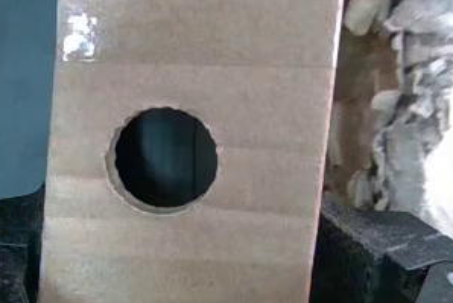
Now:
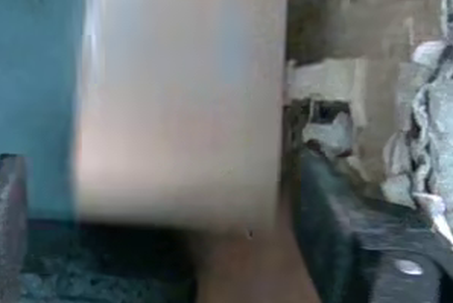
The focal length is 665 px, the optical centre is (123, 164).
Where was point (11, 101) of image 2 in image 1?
[30, 136]
